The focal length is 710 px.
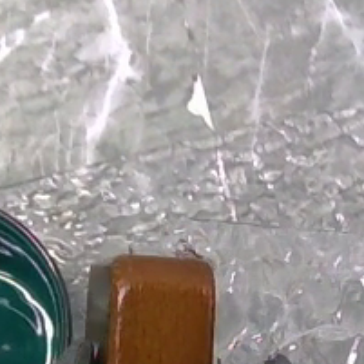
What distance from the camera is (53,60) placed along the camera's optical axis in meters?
0.349

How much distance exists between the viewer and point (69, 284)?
314 millimetres

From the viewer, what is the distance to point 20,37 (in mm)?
351

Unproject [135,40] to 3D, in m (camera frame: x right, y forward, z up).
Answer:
(-0.022, 0.357, 0.067)

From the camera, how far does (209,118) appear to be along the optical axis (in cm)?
34.9

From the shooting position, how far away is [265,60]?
36.2 centimetres

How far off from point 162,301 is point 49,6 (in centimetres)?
26.4

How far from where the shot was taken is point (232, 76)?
0.357m

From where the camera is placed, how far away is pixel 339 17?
0.375 meters

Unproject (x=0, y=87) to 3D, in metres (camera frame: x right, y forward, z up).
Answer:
(-0.083, 0.341, 0.042)

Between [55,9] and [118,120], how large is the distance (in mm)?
63

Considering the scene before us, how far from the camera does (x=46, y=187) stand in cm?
32.8

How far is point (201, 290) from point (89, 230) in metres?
0.205

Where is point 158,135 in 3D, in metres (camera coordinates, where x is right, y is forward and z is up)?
(-0.011, 0.343, 0.021)

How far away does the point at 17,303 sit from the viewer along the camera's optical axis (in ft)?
0.970

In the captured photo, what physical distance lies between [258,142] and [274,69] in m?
0.040

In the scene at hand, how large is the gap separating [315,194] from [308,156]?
1.9cm
